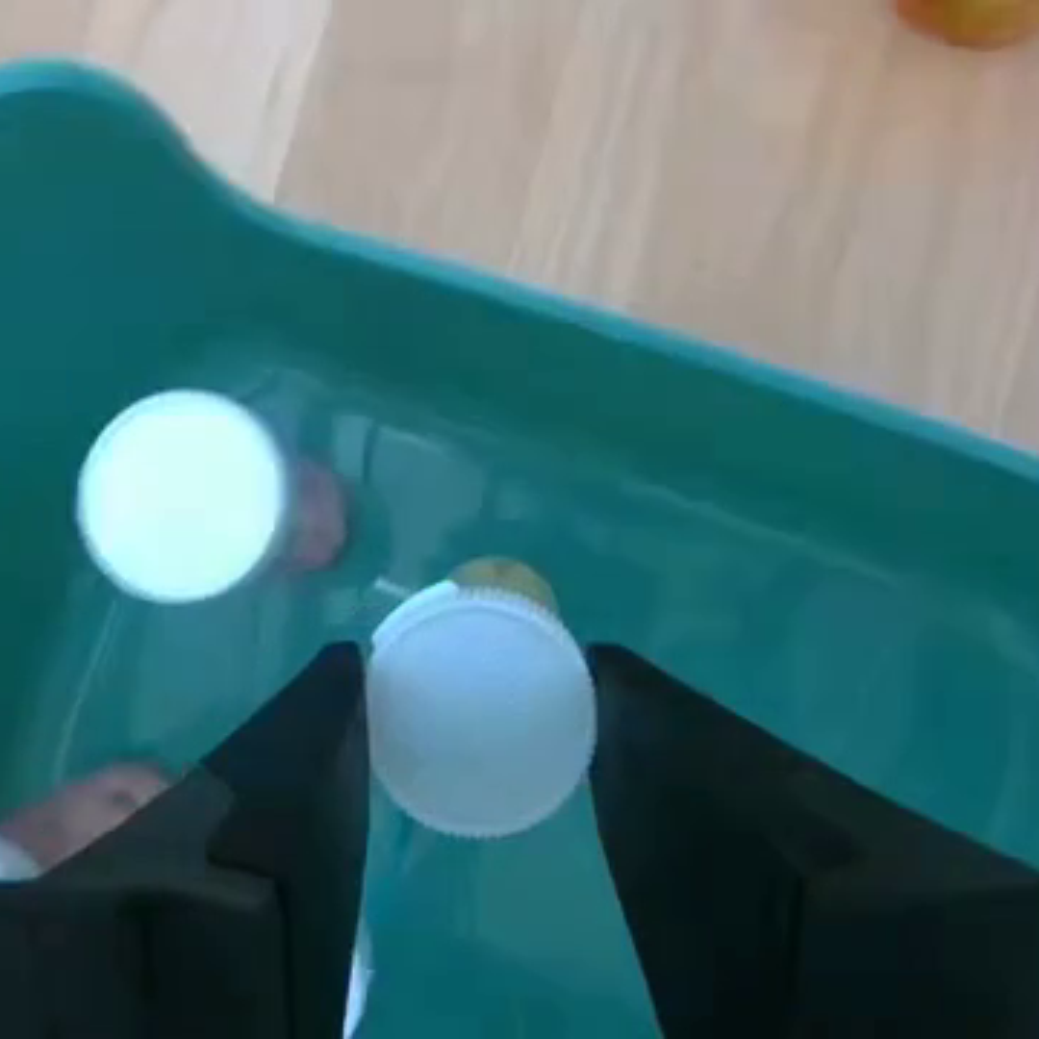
Input: the white round cap at (180, 489) broader than 1.4 cm
Output: yes
Input: please estimate depth for the teal bin at (1014, 633)
Output: 16.1 cm
Input: Range to the white round cap at (180, 489)?
Output: 11.4 cm
